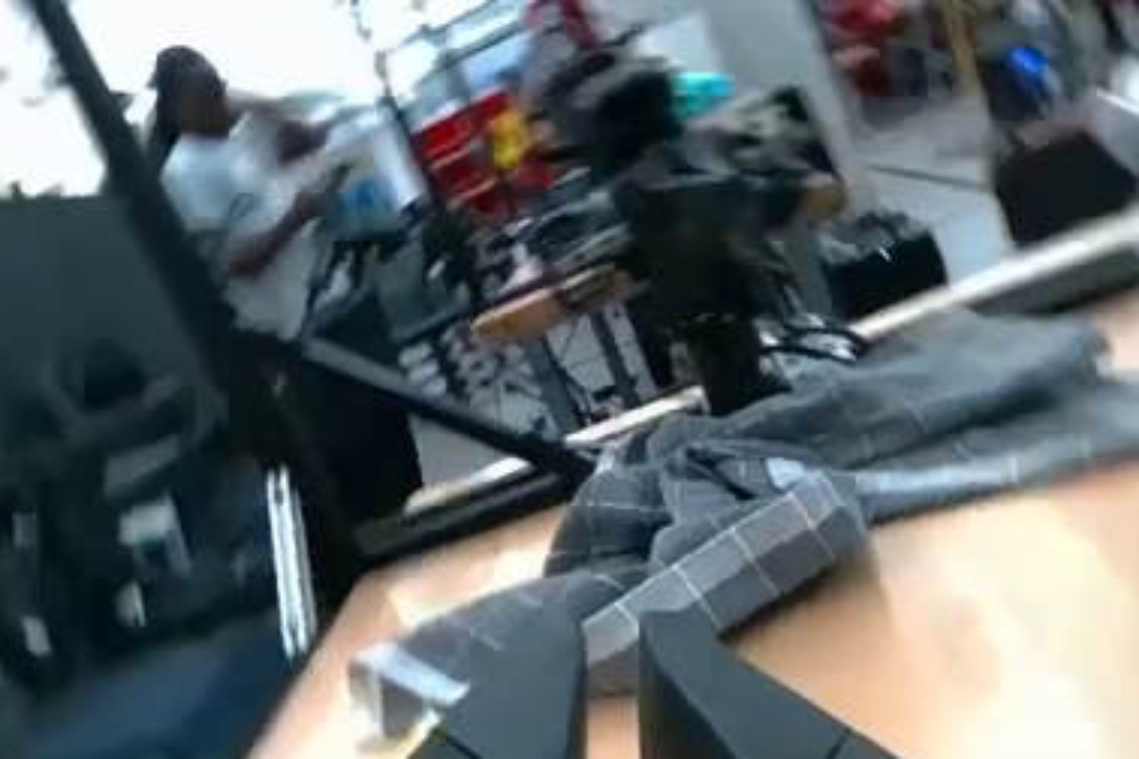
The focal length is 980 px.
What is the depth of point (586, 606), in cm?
51.1
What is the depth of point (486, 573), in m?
0.696
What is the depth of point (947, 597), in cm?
42.0
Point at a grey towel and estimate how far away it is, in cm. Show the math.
Position in the image: (809, 450)
Edges: (367, 683), (1104, 347)
Apparent size = √((1104 − 367)² + (683 − 347)²) = 810 px
Actual size ≈ 45.3 cm
Depth = focal length × actual size ÷ apparent size = 980 × 45.3 ÷ 810 = 54.8 cm
